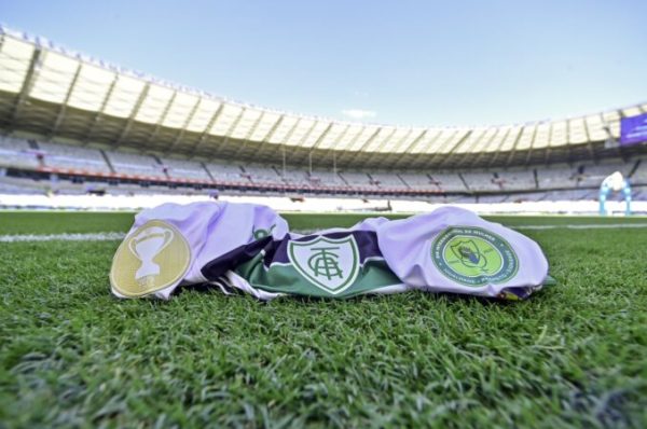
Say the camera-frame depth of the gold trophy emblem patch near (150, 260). 0.369 m or so.
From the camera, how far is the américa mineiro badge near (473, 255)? Roughly 0.350 m.
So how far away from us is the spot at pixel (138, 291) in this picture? 0.355 m.
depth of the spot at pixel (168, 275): The camera is 0.365 m from the spot at pixel (168, 275).
